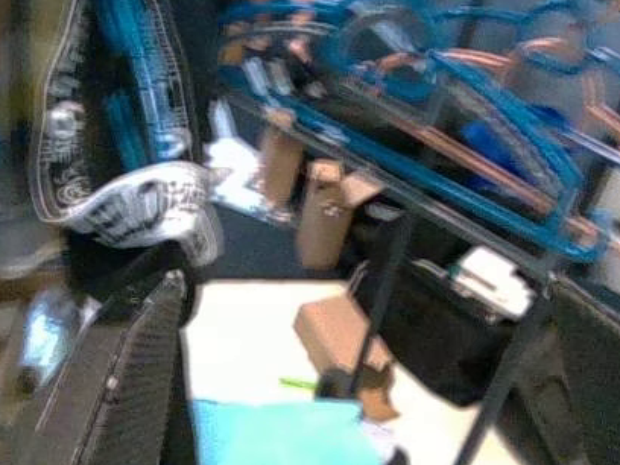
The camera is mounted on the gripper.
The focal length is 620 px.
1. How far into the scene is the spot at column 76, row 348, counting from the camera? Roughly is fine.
around 8 centimeters
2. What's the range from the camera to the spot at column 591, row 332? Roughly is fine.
around 9 centimeters
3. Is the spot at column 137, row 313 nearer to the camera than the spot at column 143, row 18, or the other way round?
the spot at column 137, row 313
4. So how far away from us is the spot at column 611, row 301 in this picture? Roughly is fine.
around 10 centimeters
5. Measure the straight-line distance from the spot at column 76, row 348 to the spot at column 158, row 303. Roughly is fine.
around 2 centimeters
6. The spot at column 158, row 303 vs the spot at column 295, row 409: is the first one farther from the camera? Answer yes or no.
no
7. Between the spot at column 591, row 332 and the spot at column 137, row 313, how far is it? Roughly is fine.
around 7 centimeters
